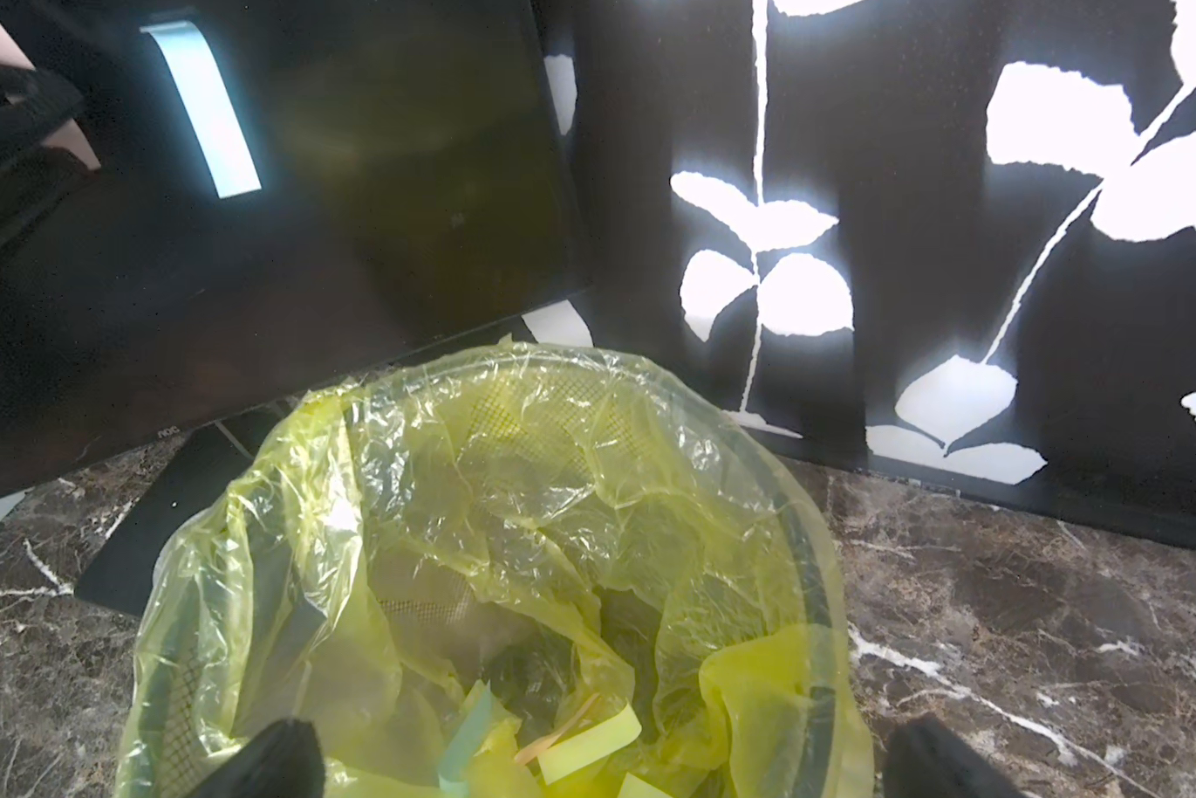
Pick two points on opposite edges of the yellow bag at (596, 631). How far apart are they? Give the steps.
Physical span ≈ 24.3 cm
Endpoints: (140, 631), (844, 631)
Span in the image = 844 − 140 = 704 px
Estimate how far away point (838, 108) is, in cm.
36.0
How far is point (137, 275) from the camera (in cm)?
31.8
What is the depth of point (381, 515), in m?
0.271
